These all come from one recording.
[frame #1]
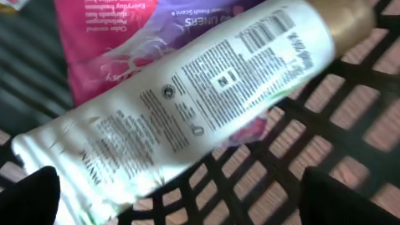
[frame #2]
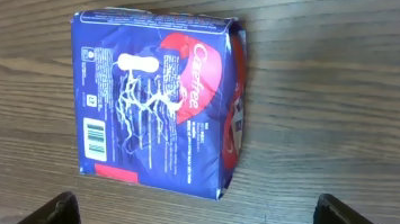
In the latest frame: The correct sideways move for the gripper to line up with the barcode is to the left.
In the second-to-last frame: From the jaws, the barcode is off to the right as seen in the photo.
